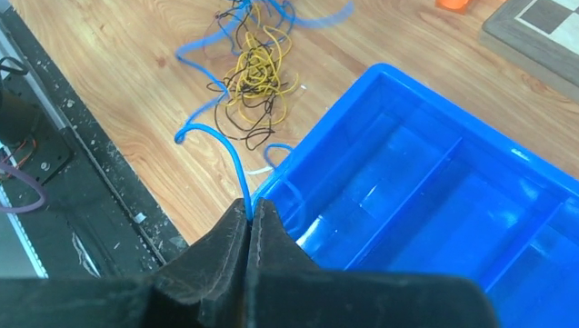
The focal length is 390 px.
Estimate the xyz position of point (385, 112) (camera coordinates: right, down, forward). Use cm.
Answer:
(9.4, -5.1, 39.2)

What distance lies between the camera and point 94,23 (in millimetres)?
553

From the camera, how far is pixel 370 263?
364 mm

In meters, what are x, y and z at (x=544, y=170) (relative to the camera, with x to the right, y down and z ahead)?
(0.175, 0.004, 0.279)

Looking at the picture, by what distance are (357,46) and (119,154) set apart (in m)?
0.32

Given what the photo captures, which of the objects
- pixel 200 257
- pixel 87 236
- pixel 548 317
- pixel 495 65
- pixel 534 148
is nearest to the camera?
pixel 200 257

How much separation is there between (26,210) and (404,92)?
46.5 centimetres

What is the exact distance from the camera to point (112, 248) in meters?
0.44

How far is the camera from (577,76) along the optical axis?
13.88 inches

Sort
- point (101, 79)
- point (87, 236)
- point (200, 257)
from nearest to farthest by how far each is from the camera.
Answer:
1. point (200, 257)
2. point (87, 236)
3. point (101, 79)

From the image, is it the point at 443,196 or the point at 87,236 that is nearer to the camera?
the point at 443,196

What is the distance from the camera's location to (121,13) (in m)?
0.55

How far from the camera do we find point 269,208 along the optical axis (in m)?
0.13

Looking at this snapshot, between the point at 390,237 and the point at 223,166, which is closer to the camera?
the point at 390,237

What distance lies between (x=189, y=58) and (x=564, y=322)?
0.46m

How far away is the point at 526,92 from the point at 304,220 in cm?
24.5

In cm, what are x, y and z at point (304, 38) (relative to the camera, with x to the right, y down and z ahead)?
(1.6, -14.7, 45.9)

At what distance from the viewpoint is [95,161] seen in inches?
19.14

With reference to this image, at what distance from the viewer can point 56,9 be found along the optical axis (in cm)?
58.3

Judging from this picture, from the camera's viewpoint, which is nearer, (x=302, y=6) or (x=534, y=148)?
(x=534, y=148)

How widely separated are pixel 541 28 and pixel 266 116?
0.908ft

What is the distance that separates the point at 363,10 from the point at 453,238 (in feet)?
0.88

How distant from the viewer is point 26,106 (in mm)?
489
